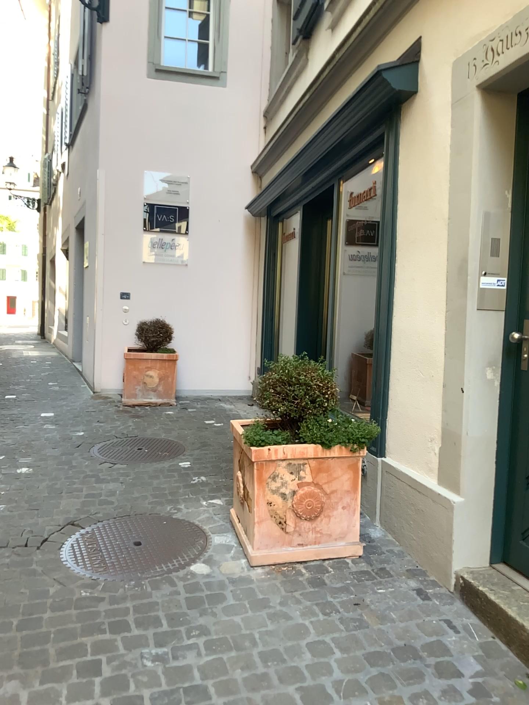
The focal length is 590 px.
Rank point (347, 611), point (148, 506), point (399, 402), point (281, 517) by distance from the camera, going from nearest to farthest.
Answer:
point (347, 611) → point (281, 517) → point (399, 402) → point (148, 506)

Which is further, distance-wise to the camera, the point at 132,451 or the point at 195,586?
the point at 132,451

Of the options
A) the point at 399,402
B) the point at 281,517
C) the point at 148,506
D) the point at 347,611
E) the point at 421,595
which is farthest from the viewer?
the point at 148,506

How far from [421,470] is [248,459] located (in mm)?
856

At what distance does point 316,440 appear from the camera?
2.75 meters

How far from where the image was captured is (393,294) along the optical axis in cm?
313

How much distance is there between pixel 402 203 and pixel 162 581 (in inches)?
85.8

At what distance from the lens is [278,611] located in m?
2.35

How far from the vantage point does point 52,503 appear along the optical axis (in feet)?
11.1

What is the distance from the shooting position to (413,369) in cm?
298

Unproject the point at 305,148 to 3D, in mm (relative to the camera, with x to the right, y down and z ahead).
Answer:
(293, -1472, 4273)

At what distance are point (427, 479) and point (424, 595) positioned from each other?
0.52 meters

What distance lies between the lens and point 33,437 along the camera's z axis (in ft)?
15.3

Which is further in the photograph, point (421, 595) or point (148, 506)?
point (148, 506)

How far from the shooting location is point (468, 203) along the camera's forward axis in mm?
2482

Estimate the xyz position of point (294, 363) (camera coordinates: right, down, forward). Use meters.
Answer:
(0.14, 0.06, 2.88)

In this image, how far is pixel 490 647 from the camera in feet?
7.11

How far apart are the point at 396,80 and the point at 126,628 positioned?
2763 millimetres

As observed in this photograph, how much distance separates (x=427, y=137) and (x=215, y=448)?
2749 millimetres

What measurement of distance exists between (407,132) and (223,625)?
248 centimetres

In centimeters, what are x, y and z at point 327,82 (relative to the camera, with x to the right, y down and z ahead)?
(44, -188, 411)

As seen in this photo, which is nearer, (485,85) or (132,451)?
(485,85)

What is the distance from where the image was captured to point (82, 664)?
6.59 ft
